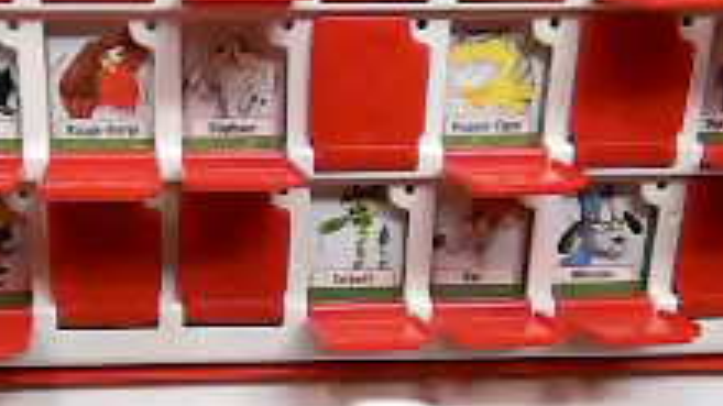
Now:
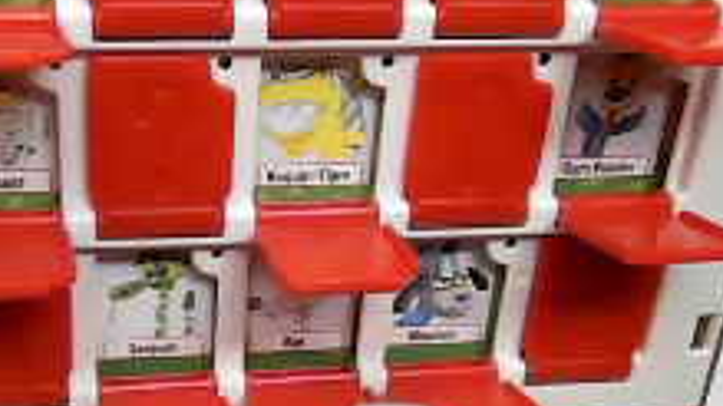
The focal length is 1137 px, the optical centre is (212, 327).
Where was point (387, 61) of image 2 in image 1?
[554, 22]
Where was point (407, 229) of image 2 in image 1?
[572, 166]
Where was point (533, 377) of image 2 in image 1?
[684, 310]
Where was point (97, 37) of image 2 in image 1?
[323, 0]
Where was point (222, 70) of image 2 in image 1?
[420, 30]
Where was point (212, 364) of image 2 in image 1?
[403, 291]
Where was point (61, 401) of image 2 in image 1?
[276, 317]
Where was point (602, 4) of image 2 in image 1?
out of view
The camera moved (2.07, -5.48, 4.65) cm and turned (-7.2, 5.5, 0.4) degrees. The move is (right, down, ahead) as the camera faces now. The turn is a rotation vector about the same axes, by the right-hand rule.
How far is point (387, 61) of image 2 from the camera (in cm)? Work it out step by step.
Match in image 1: (554, 22)
Lens distortion: small
Without the rotation = (554, 22) rotated by (7.2, -5.5, -0.4) degrees = (447, -130)
Parallax in y = -130 - 61 = -191 px
Pixels from centre = -130 - 327 = -457 px
Depth = (focal length × move down - pixels from centre × move ahead) / parallax = (1137 × (-5.48) - (-457) × 4.65) / (-191) = (-6230.76 - (-2125.05)) / (-191) = -4105.71 / (-191) = 21.5 cm
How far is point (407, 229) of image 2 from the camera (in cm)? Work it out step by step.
Match in image 1: (572, 166)
Lens distortion: small
Without the rotation = (572, 166) rotated by (7.2, -5.5, -0.4) degrees = (461, 21)
Parallax in y = 21 - 229 = -208 px
Pixels from centre = 21 - 327 = -306 px
Depth = (focal length × move down - pixels from centre × move ahead) / parallax = (1137 × (-5.48) - (-306) × 4.65) / (-208) = (-6230.76 - (-1422.9)) / (-208) = -4807.86 / (-208) = 23.1 cm
